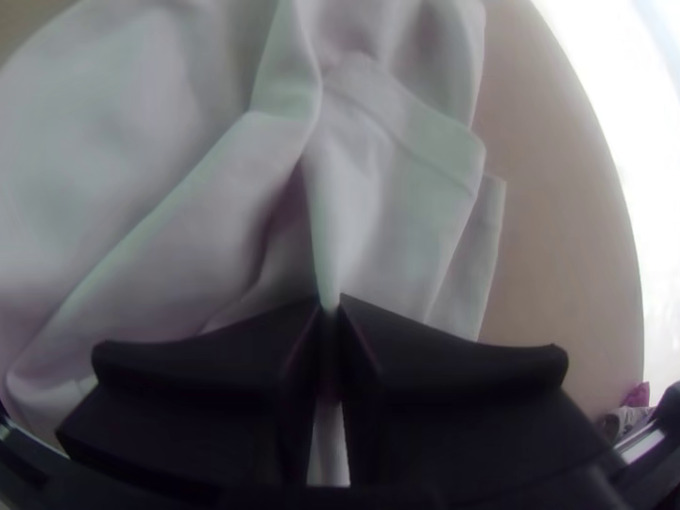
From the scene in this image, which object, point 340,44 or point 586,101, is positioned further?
point 586,101

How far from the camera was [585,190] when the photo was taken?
0.24 metres

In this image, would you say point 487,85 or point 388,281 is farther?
point 487,85

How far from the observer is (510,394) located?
0.04m

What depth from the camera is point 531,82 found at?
220 millimetres

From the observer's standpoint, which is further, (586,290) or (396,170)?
(586,290)

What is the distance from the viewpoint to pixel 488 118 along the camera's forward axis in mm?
189

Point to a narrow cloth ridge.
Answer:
(326, 237)

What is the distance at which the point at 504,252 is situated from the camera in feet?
0.60

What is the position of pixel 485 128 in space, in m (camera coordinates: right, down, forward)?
(0.097, -0.080, 0.186)

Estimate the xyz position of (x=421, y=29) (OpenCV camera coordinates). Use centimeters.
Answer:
(4.3, -11.3, 13.2)

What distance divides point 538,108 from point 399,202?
203 mm

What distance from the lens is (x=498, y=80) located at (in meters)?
0.20

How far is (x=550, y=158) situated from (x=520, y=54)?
10.4 cm

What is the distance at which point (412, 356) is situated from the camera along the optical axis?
0.169ft

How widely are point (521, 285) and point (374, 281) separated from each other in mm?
129

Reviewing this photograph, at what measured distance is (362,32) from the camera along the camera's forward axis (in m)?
0.12

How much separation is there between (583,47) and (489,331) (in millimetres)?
477
